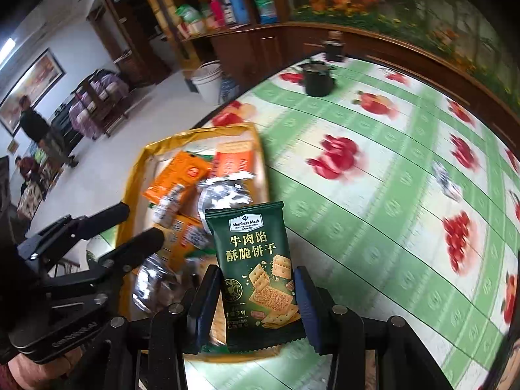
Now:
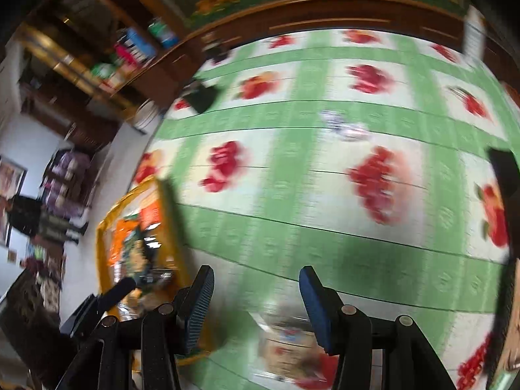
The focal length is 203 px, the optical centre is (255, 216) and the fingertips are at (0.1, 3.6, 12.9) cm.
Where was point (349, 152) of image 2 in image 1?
[447, 205]
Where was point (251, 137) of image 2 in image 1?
[369, 146]
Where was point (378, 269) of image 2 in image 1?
[444, 307]
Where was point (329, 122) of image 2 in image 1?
[440, 173]
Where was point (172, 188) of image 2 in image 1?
[267, 149]
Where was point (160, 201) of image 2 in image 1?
[252, 155]
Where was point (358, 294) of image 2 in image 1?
[428, 323]
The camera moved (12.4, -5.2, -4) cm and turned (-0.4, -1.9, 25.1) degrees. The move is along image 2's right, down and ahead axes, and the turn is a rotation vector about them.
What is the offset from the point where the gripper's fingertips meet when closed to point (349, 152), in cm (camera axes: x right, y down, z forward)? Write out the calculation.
Match in image 1: (447, 205)
Lens distortion: too large to triangulate
Depth ≈ 21.8 cm
Right of the camera ≈ 11.4 cm
Down from the camera ≈ -7.8 cm
Offset = (right, down, depth) - fingertips = (11.4, -7.8, 21.8) - (0.1, 3.6, 12.9) = (11.3, -11.4, 8.9) cm
Would closing now pinch that exact spot? no
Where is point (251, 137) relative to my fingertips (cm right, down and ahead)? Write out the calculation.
Match in image 1: (369, 146)
Lens distortion: too large to triangulate
Depth ≈ 28.9 cm
Right of the camera ≈ -0.6 cm
Down from the camera ≈ -11.9 cm
Offset = (right, down, depth) - fingertips = (-0.6, -11.9, 28.9) - (0.1, 3.6, 12.9) = (-0.7, -15.5, 16.0) cm
Would closing now pinch that exact spot? no
